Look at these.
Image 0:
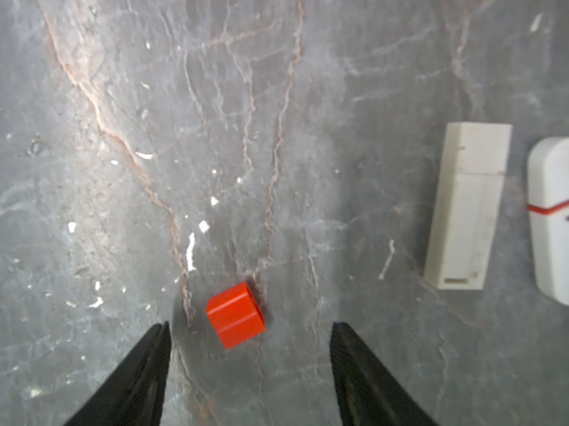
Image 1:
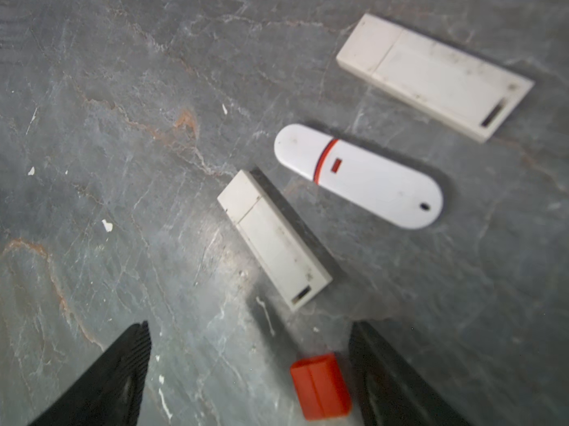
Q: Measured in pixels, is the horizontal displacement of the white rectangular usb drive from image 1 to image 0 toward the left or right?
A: right
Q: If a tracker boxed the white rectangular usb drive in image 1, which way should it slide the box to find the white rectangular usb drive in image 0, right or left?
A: right
